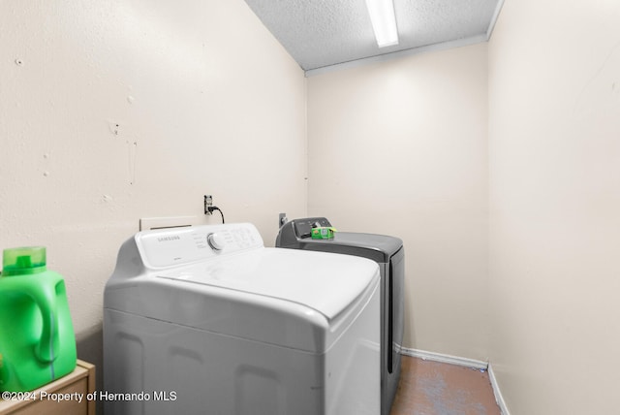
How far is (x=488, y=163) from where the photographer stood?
2.00m

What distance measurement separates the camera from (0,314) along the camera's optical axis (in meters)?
0.56

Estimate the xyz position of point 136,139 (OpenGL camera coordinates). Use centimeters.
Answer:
(-67, 26, -104)

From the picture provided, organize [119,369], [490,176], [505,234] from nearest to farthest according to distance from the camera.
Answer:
[119,369], [505,234], [490,176]

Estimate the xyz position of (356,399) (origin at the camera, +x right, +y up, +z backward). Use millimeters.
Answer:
(126, -523, -740)

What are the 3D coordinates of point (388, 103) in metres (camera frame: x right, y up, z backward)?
(0.66, 0.87, -2.27)

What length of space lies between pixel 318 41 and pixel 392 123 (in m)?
0.87

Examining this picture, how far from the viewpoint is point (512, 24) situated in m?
1.45

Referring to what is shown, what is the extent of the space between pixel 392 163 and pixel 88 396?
2.17 metres

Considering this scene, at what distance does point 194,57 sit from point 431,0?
1457 mm

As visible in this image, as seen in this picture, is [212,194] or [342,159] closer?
[212,194]

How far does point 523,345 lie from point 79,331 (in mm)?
1783

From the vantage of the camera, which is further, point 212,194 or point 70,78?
point 212,194

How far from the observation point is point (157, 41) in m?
1.13

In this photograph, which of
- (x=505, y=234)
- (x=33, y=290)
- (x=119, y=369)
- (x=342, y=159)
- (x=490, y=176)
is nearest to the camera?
(x=33, y=290)

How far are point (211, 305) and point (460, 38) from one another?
8.16 feet

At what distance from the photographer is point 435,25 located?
6.24 feet

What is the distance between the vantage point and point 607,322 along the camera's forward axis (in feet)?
2.25

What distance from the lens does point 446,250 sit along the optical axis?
2105mm

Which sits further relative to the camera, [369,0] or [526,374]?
[369,0]

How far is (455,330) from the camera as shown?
6.84 feet

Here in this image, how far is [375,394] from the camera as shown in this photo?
3.22 feet

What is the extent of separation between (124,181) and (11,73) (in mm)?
398
